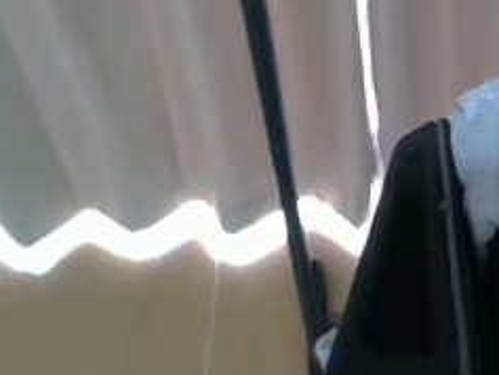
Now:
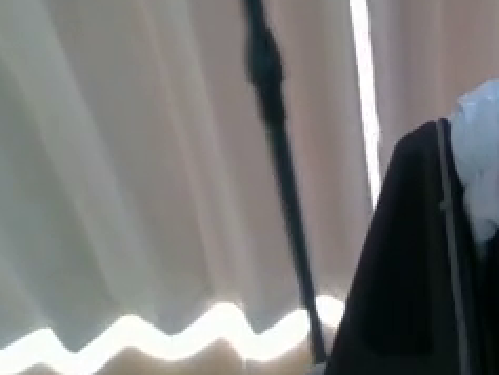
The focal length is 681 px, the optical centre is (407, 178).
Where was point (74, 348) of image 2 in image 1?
[26, 243]
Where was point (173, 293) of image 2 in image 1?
[140, 189]
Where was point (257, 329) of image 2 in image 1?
[231, 228]
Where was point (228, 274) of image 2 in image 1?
[201, 170]
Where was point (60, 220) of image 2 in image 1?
[4, 85]
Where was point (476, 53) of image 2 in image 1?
out of view
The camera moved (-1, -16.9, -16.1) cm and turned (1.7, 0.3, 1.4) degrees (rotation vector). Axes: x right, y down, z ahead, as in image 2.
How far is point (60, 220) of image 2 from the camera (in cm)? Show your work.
In image 1: (4, 85)
Lens distortion: small
Without the rotation = (4, 85) rotated by (-1.7, -0.3, -1.4) degrees = (-1, 115)
Parallax in y = 115 - 220 = -105 px
Pixels from centre = 115 - 178 = -63 px
Depth = (focal length * move down - pixels from centre * move ahead) / parallax = (681 * (-16.9) - (-63) * (-16.1)) / (-105) = (-11508.9 - 1014.3) / (-105) = -12523.2 / (-105) = 119.3 cm
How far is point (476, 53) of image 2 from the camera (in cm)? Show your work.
In image 1: out of view, so can't triangulate
Depth ~ 103.5 cm
